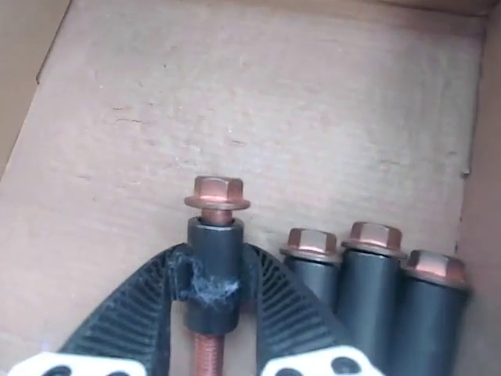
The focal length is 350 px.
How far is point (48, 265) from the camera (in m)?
0.15
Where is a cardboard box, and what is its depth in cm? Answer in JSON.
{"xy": [347, 109], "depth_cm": 15.3}
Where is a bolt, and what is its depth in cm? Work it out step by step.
Position in the image: (310, 244)
Opposite edges: (288, 240), (335, 249)
Size in the image = √((335 − 288)² + (249 − 240)²) = 48 px
True size ≈ 1.7 cm
Distance from the camera = focal length × true size / size in the image = 350 × 1.7 / 48 = 12.4 cm
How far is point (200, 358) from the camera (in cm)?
11.7
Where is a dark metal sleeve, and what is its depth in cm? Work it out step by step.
Position in the image: (213, 309)
Opposite edges: (212, 335), (215, 227)
Size in the image = √((215 − 212)² + (335 − 227)²) = 108 px
True size ≈ 3.4 cm
Distance from the camera = focal length × true size / size in the image = 350 × 3.4 / 108 = 11.0 cm
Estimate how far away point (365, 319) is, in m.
0.12
